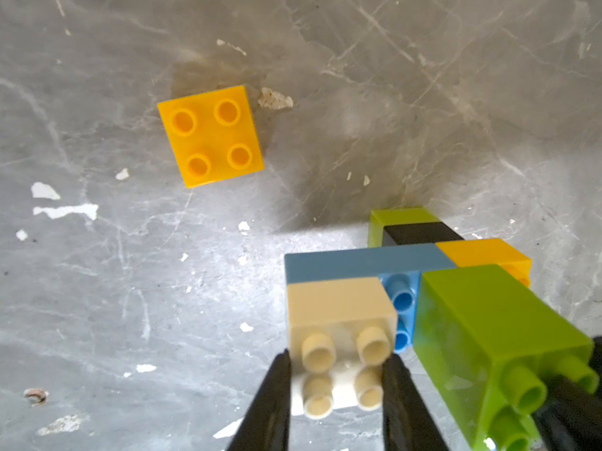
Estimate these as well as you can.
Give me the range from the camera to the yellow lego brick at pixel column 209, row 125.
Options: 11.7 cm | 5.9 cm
11.7 cm
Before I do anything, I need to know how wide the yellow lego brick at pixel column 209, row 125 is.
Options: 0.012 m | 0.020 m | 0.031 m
0.031 m
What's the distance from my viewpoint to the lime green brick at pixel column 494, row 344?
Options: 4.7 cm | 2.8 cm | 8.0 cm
8.0 cm
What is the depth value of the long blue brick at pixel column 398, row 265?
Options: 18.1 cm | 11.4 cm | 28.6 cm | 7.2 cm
11.4 cm
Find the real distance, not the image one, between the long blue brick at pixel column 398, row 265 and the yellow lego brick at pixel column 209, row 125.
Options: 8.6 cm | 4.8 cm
8.6 cm
